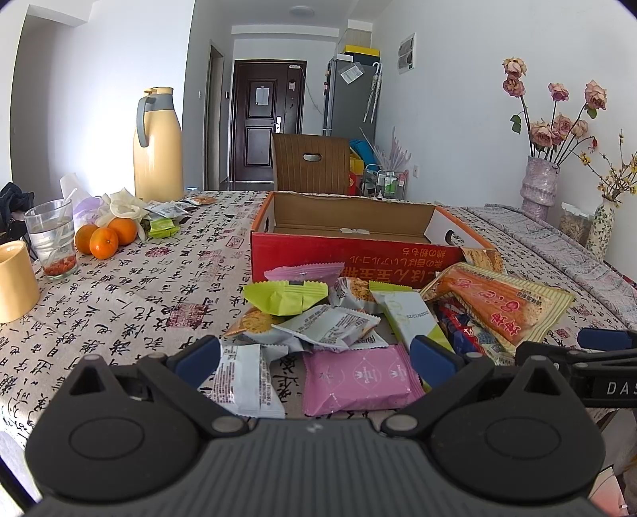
**Guess how far the spot at pixel 326,308 is from the lens.
a) 43.3cm
b) 27.9cm**
b

**depth check: the spot at pixel 277,193 beyond the spot at pixel 237,307?
a) Yes
b) No**
a

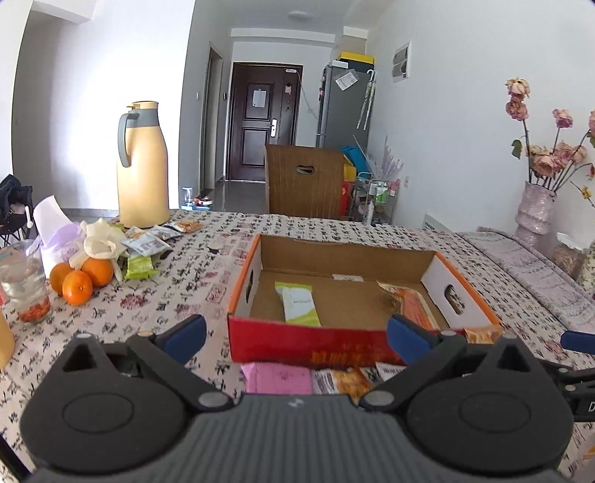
**Guess how far the spot at pixel 93,315 is from the lens.
a) 60.4cm
b) 32.0cm**
b

**depth check: the spot at pixel 355,173 beyond the spot at pixel 256,43?
a) No
b) Yes**
a

